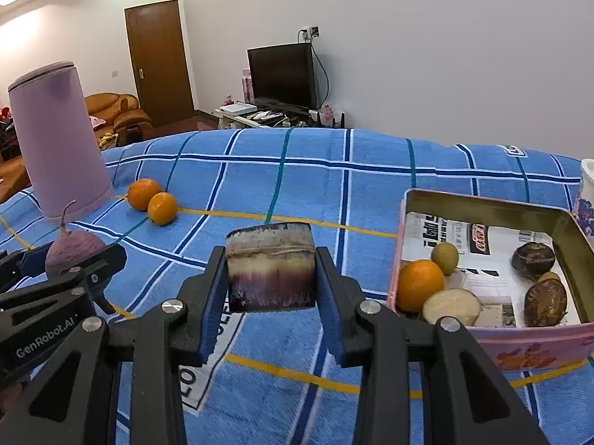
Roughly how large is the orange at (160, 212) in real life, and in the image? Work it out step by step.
True span: about 4.0 cm
Edge pixels: (155, 223), (170, 193)
Span in the image = sqrt((170 - 155)^2 + (223 - 193)^2) = 34 px
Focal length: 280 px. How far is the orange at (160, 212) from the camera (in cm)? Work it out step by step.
Depth = focal length * true span / span in the image = 280 * 4.0 / 34 = 32.9 cm
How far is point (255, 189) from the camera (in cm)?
32.6
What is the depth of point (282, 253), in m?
0.099
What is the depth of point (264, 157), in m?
0.346
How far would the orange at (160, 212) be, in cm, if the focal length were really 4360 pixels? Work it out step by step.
Depth = focal length * true span / span in the image = 4360 * 4.0 / 34 = 512.9 cm
